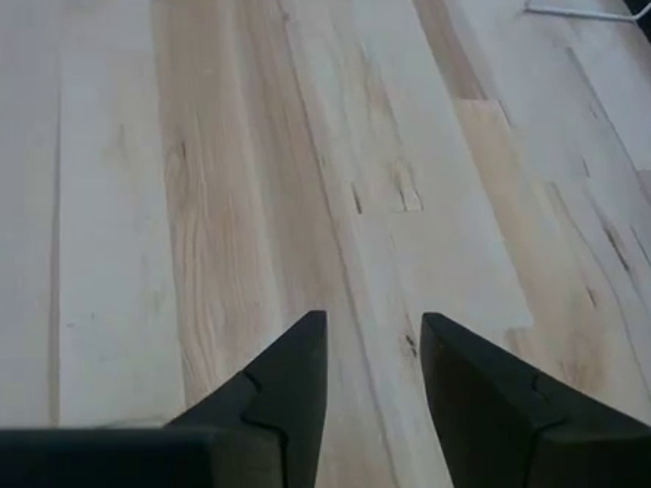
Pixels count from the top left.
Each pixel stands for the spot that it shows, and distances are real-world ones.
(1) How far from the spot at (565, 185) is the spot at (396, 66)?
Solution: ~132 millimeters
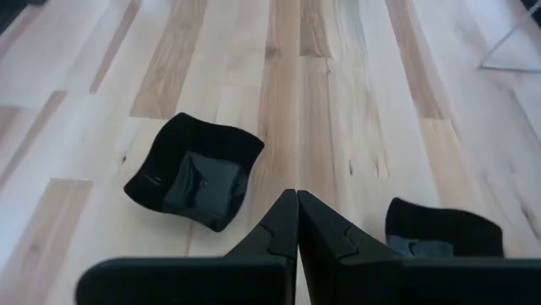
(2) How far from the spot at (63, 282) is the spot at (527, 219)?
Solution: ~398 millimeters
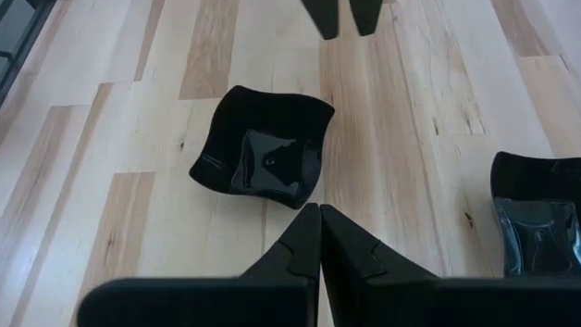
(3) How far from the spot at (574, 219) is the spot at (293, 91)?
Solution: ~226 millimeters
